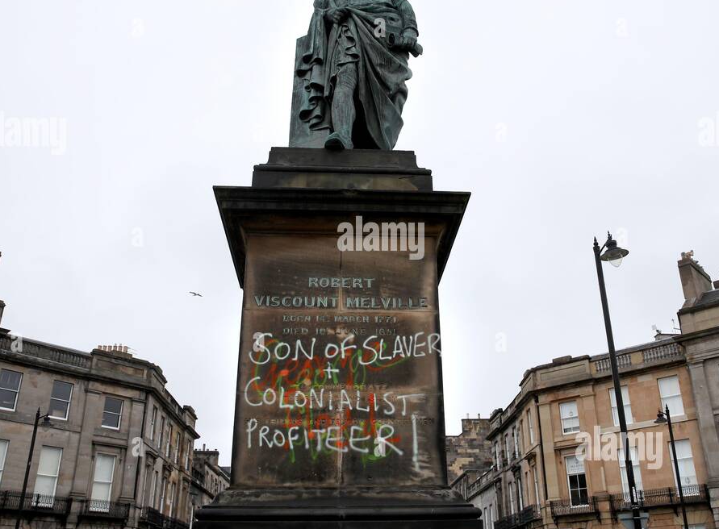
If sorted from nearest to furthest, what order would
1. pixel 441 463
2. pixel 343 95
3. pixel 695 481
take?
pixel 441 463 → pixel 343 95 → pixel 695 481

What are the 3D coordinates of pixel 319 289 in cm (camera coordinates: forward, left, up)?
(561, 35, -23)

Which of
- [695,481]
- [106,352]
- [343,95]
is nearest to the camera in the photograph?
[343,95]

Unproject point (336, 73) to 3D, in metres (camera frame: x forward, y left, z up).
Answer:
(7.44, 0.28, 2.28)

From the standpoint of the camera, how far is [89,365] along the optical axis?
127 feet

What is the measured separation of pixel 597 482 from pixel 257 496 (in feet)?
122

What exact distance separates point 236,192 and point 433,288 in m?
2.04

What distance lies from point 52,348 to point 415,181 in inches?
1456

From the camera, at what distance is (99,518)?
117ft

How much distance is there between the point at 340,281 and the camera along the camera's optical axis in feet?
18.5

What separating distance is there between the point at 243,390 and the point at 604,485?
3704 centimetres

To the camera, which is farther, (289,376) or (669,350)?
(669,350)

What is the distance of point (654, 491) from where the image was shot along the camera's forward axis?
34.5 metres

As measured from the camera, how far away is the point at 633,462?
37001 millimetres

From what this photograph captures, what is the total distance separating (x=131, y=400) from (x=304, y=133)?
3674cm

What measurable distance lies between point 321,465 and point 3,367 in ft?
118

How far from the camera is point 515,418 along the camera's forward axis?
46.3 metres

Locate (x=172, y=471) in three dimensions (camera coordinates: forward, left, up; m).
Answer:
(47.41, 14.26, -15.80)

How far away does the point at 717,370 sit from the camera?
110 ft

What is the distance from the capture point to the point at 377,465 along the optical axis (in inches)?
193

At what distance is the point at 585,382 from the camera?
128 ft

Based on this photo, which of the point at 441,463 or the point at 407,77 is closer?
the point at 441,463
